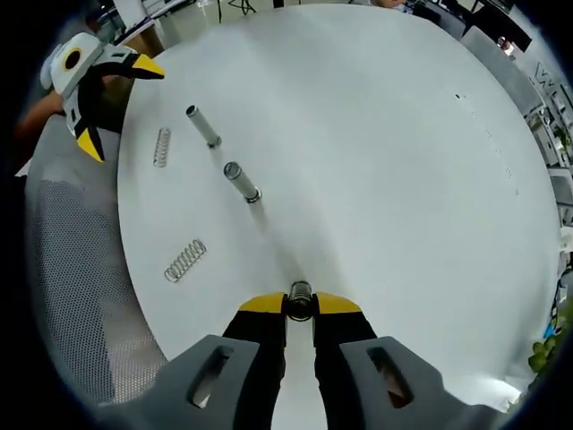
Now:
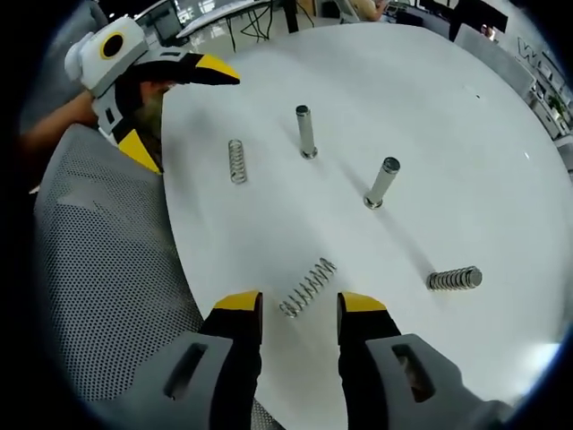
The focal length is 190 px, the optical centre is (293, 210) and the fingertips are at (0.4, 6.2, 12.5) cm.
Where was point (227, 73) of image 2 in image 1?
[155, 71]
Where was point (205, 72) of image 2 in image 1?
[139, 71]
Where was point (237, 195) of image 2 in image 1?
[156, 178]
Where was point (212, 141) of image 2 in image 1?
[157, 122]
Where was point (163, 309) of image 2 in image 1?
[106, 263]
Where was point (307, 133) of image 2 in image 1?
[203, 129]
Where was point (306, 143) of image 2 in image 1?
[208, 136]
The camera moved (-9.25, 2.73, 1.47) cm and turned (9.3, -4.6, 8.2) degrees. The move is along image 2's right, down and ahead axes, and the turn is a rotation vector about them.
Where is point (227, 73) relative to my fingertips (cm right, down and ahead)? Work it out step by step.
Match in image 1: (155, 71)
Lens distortion: too large to triangulate
Depth by eye ≈ 13.5 cm
Right of the camera ≈ -6.1 cm
Down from the camera ≈ -12.7 cm
From the fingertips = (right, down, depth) - fingertips = (-6.1, -12.7, 13.5) - (0.4, 6.2, 12.5) = (-6.5, -18.9, 1.0) cm
If I closed now, would that point be between the fingertips? no
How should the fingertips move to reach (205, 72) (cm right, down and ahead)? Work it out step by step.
Match in image 1: (139, 71)
Lens distortion: too large to triangulate
Depth by eye ≈ 13.2 cm
Right of the camera ≈ -8.5 cm
Down from the camera ≈ -13.3 cm
From the fingertips = (right, down, depth) - fingertips = (-8.5, -13.3, 13.2) - (0.4, 6.2, 12.5) = (-8.9, -19.5, 0.7) cm
If I closed now, would that point be between the fingertips? no
